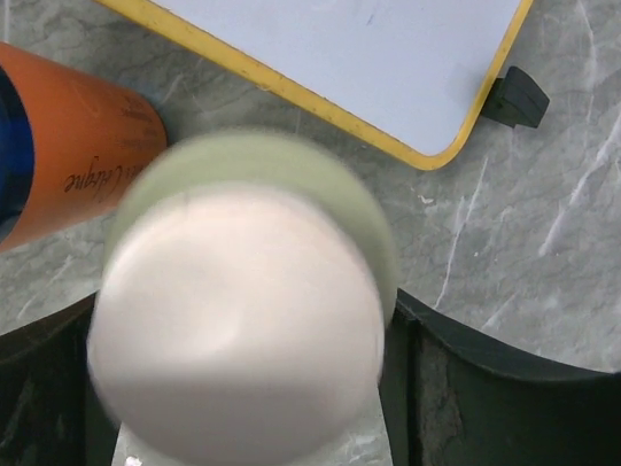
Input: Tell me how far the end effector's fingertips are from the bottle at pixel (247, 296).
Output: 7.6 cm
